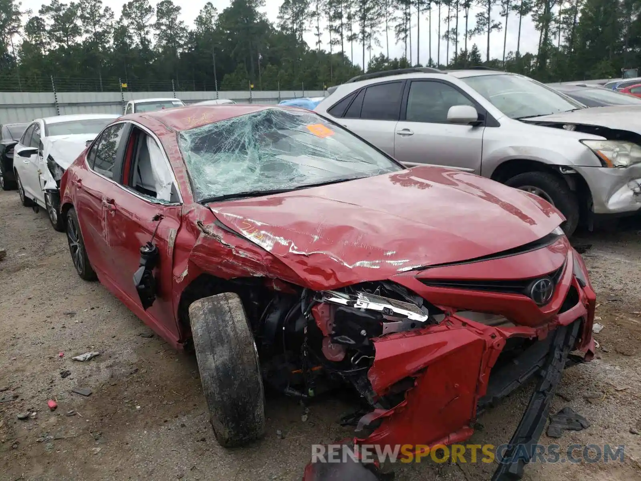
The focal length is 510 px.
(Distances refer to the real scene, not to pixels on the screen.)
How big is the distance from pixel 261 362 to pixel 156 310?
2.90 feet

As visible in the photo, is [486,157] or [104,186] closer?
[104,186]

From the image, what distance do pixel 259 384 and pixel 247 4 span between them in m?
84.7

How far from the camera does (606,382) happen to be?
9.01 ft

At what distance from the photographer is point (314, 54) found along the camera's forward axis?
71.3 m

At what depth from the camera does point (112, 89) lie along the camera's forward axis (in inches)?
1280

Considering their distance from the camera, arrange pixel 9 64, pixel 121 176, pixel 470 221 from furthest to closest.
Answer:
pixel 9 64 → pixel 121 176 → pixel 470 221

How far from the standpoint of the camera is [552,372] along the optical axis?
2.20 m

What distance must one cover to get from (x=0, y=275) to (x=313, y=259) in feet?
15.5

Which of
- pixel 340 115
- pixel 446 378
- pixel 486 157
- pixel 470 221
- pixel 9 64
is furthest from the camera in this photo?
pixel 9 64

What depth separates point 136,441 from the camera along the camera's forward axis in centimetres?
254

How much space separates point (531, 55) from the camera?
47.8 metres

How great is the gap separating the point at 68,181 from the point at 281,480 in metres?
3.49

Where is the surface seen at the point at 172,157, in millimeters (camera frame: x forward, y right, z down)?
(3020, -880, -492)

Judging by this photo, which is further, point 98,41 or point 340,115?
point 98,41

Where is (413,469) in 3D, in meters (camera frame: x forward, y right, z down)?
(2.24, 0.41, 1.01)

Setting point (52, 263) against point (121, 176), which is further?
point (52, 263)

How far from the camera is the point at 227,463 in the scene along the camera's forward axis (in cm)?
235

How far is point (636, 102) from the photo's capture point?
276 inches

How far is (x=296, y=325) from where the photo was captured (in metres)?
2.33

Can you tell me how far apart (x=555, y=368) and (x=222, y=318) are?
1.49m

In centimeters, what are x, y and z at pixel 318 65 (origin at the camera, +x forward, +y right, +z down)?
(6094, -26, -2098)

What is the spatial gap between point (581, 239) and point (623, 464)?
11.1ft
